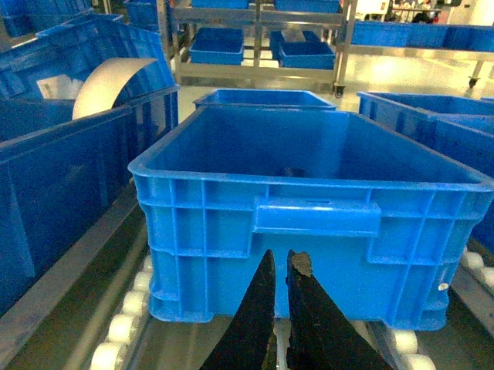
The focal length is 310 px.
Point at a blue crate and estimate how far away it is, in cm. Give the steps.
Pixel: (383, 211)
Edge pixels: (144, 211), (476, 223)
Size in pixels = √((476 - 144)² + (223 - 211)²) = 332 px
True size ≈ 29.0 cm
Depth = focal length × true size / size in pixels = 310 × 29.0 / 332 = 27.1 cm
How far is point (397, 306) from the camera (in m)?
0.304
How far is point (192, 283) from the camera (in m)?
0.298
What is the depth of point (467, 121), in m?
0.616
